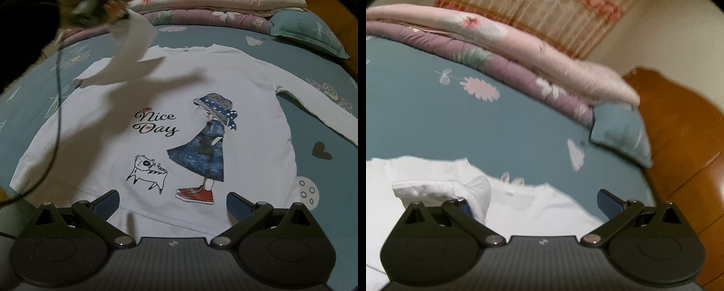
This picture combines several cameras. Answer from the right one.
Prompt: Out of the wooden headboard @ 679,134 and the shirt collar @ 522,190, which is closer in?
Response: The shirt collar

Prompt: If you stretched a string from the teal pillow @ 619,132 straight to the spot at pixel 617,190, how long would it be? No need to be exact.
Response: 278 mm

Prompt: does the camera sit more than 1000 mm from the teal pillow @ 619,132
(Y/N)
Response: N

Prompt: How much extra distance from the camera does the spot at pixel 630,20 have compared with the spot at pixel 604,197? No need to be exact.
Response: 1501 mm

